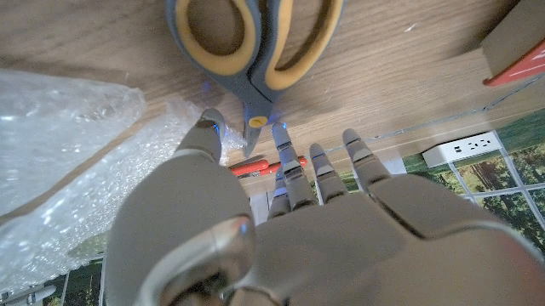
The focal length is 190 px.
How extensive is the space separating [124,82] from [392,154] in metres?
0.56

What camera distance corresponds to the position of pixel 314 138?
0.27 meters

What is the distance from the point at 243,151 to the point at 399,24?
0.19m

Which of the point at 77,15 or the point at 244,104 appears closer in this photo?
the point at 77,15

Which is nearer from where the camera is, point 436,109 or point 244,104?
point 244,104

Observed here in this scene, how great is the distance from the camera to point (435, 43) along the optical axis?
147 millimetres

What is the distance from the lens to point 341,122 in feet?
0.80

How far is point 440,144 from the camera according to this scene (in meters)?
0.49

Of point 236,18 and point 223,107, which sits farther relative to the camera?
point 223,107

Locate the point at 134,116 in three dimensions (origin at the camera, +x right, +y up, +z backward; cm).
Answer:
(-7.9, 2.3, -11.2)

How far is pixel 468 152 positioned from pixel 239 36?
25.82 inches

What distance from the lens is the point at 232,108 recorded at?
0.540ft

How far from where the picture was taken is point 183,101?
0.14 m

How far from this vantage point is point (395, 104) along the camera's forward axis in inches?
8.95

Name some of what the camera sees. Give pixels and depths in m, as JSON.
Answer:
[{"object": "scissors", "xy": [253, 51], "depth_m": 0.102}]

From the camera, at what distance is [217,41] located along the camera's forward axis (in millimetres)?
106

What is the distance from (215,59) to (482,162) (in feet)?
2.53

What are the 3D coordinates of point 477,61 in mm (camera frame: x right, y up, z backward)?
(202, 85, -183)
